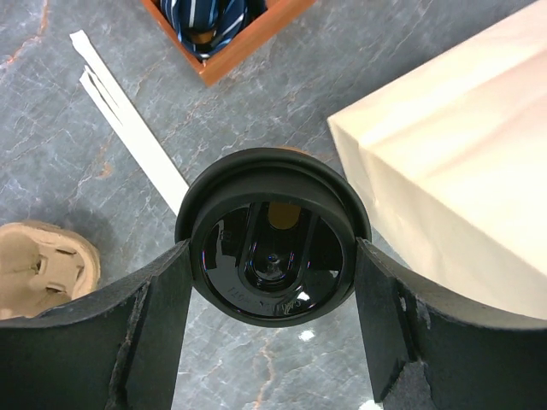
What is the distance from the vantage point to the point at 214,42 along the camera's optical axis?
0.299m

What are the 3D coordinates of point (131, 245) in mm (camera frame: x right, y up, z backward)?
(-163, -44, -369)

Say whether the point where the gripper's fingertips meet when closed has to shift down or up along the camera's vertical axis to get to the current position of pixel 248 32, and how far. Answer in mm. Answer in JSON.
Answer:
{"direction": "up", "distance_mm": 179}

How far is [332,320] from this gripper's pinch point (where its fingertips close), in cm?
26.7

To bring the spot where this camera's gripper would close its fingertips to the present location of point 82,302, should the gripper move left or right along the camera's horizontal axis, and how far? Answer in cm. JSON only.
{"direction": "left", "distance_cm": 4.7}

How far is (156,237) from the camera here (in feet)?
1.210

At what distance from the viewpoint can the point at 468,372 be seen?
60 millimetres

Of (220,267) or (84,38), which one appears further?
(84,38)

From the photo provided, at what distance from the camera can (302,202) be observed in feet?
0.420

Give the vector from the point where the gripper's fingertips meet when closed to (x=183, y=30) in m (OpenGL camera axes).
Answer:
(-0.084, 0.176, -0.148)

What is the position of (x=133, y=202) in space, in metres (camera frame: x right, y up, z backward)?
(-0.158, 0.005, -0.365)

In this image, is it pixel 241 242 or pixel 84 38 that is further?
pixel 84 38

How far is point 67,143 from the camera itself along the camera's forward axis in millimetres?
357

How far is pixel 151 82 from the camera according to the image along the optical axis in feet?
1.162

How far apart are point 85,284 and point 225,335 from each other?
15.8 centimetres

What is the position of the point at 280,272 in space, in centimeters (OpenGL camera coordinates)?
(0.1, -2.9, -14.7)

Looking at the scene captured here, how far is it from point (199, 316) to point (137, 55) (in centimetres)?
29.2

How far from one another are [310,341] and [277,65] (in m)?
0.310

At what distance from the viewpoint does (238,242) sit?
140mm

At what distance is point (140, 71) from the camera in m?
0.353

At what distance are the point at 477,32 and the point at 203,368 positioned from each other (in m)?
0.484

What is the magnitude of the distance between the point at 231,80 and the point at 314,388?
0.361 m

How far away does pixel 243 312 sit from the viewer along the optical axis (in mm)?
151

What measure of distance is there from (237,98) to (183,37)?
0.282ft

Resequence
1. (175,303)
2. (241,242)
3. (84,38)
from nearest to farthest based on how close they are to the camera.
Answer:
(175,303) < (241,242) < (84,38)

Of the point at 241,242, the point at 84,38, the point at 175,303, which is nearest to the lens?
the point at 175,303
